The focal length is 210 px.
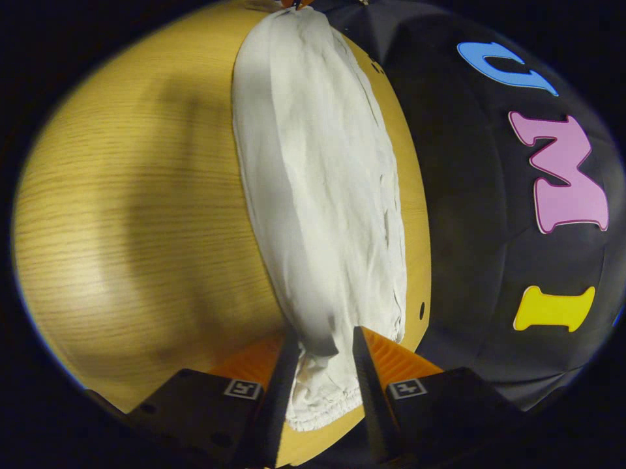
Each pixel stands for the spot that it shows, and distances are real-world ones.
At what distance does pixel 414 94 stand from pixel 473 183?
423 millimetres

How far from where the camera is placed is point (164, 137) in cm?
8.1

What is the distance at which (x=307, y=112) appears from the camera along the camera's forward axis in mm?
159

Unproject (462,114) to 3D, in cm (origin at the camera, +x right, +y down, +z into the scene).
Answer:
(47.5, -44.6, 43.8)

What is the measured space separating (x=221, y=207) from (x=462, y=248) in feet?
2.071

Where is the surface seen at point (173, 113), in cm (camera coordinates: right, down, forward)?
(-8.2, -8.1, 8.1)

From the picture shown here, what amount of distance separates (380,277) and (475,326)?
561 mm

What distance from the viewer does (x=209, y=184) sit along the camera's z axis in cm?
10.5

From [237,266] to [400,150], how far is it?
0.461 meters

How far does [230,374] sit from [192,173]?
11.6 cm

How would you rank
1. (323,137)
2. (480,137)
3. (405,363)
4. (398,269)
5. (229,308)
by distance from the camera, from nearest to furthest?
1. (405,363)
2. (229,308)
3. (323,137)
4. (398,269)
5. (480,137)

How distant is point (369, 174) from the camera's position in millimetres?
234

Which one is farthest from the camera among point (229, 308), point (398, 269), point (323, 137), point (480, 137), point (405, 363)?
point (480, 137)

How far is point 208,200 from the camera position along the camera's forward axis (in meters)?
0.105

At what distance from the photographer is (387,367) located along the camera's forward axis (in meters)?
0.076

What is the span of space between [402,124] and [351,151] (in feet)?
1.592

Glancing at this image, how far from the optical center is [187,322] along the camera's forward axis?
0.282 ft

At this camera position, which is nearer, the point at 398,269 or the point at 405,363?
the point at 405,363

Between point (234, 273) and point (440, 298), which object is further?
point (440, 298)

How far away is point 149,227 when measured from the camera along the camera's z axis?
7.9cm

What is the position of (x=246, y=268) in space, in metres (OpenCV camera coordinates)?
(-0.040, 0.023, 0.120)

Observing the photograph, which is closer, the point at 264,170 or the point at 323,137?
the point at 264,170

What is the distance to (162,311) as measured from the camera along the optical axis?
0.077m
